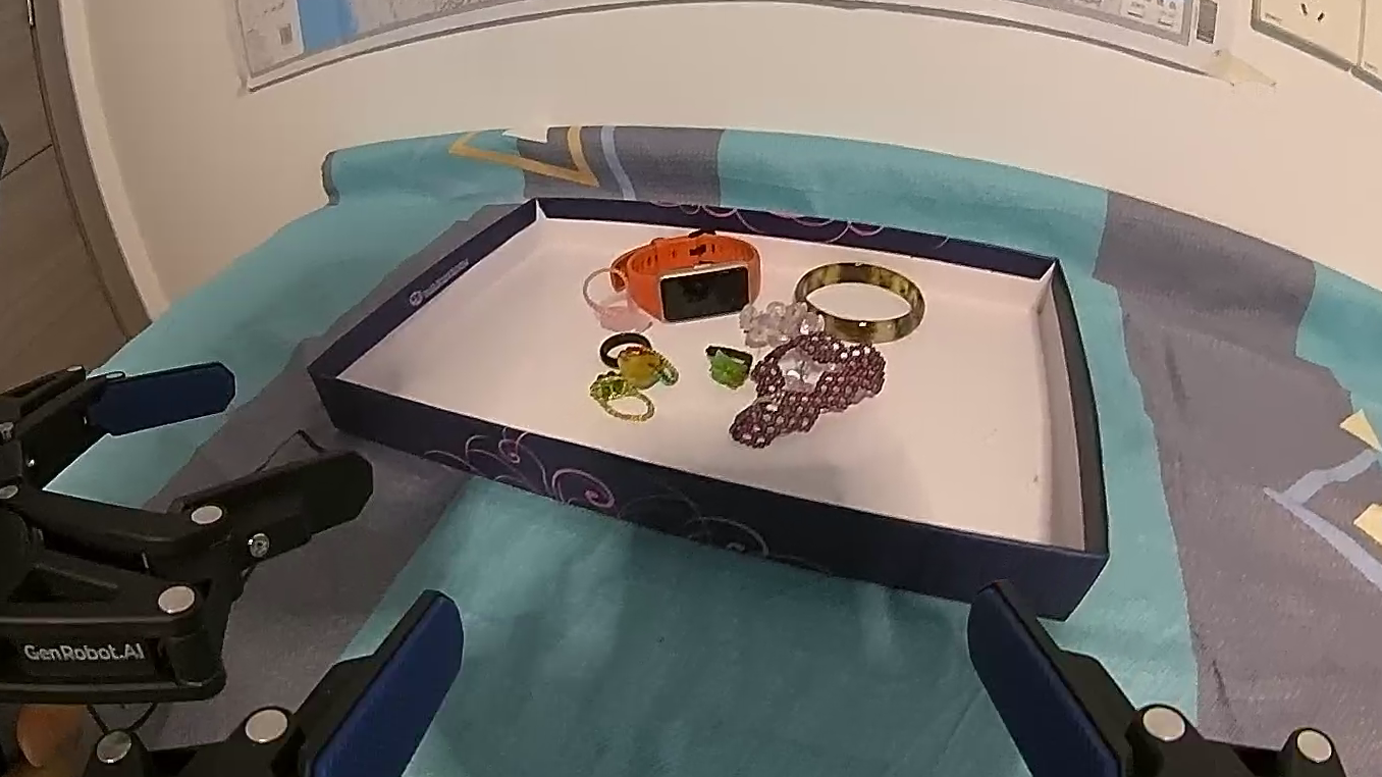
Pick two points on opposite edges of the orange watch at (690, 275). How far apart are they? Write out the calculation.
True span ≈ 6.9 cm
Endpoints: (618, 289), (758, 264)
Span in the image = sqrt((758 - 618)^2 + (289 - 264)^2) = 142 px
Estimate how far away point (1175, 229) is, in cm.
29.8
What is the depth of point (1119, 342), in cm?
25.9
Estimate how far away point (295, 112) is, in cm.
52.7
